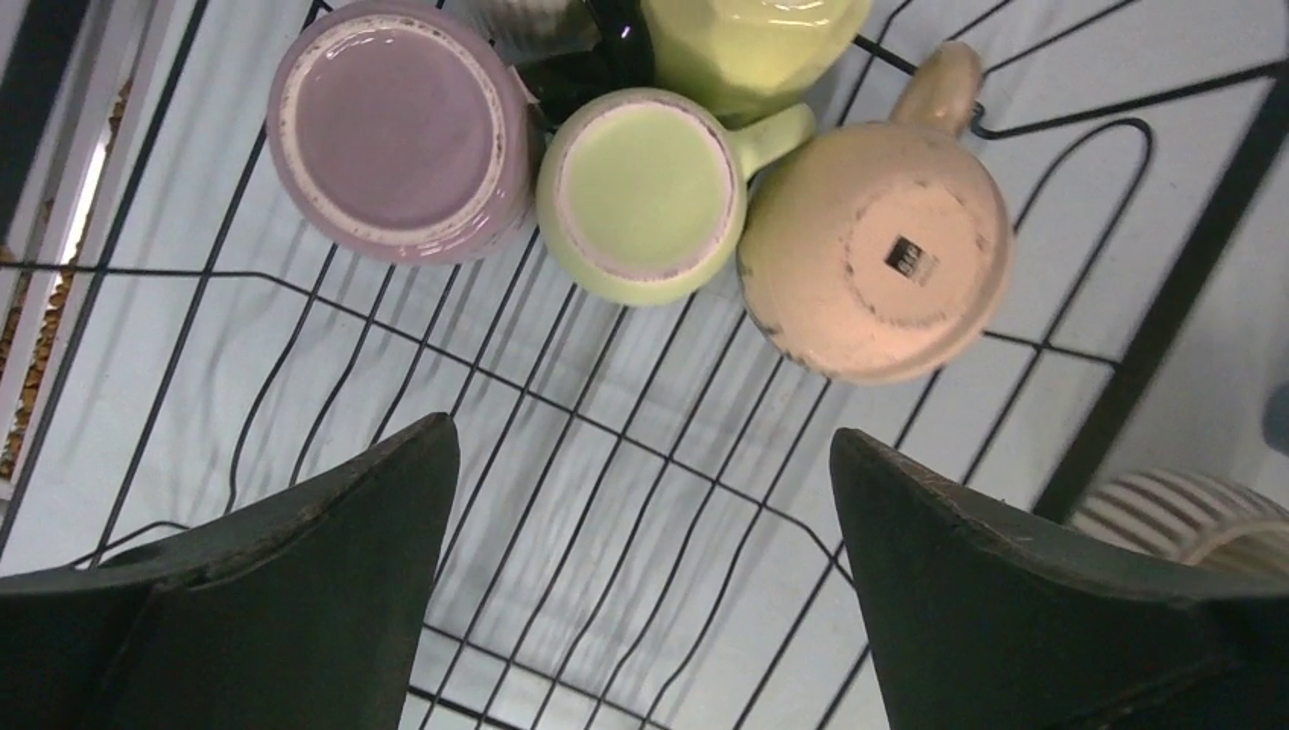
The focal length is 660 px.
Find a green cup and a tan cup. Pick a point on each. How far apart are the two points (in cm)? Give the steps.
Green cup: at (646, 190), depth ≈ 20.3 cm
Tan cup: at (874, 251), depth ≈ 21.9 cm
Offset across the image ≈ 7.8 cm
Depth offset = 21.9 − 20.3 = 1.6 cm
Total distance = √(offset across the image² + depth offset²) = √(7.8² + 1.6²) = 8.0 cm
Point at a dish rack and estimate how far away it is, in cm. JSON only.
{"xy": [1174, 282], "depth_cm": 19.1}
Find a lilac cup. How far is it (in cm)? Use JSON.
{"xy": [399, 130], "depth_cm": 20.9}
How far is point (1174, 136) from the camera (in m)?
0.33
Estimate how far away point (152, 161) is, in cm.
31.1
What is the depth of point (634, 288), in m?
0.21
